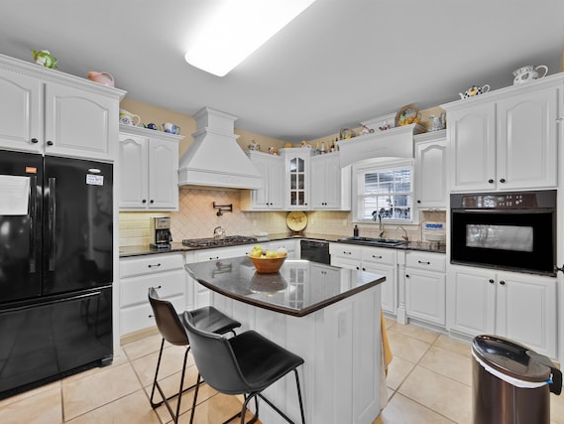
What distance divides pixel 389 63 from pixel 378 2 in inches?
30.6

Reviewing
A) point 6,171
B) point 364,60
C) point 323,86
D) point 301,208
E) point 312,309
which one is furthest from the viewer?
point 301,208

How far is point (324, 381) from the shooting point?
1.33m

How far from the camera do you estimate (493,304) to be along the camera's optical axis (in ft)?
8.06

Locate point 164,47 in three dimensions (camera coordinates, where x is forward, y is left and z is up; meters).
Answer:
(2.20, 0.97, 1.35)

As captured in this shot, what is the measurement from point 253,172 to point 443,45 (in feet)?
8.61

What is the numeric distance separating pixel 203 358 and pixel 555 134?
3.04 m

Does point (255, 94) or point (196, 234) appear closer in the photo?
point (255, 94)

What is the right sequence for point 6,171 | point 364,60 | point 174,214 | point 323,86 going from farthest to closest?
point 174,214 > point 323,86 > point 364,60 > point 6,171

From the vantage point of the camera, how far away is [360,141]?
380 centimetres

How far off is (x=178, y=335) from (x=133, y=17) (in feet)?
7.01

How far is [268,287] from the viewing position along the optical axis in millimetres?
1509

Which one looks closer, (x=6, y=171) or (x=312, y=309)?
(x=312, y=309)

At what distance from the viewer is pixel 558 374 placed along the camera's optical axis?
3.96 feet

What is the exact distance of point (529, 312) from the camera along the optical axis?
2275mm

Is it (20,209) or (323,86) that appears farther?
(323,86)

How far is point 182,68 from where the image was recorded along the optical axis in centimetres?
252

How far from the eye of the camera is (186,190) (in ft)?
12.4

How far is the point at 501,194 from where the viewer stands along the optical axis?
243 centimetres

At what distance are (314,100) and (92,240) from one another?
9.03 ft

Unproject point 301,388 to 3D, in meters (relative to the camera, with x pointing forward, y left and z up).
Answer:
(1.42, -0.11, -0.94)

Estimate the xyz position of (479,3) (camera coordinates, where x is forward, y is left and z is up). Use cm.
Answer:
(174, -129, 137)

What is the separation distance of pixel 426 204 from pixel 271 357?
2704 mm
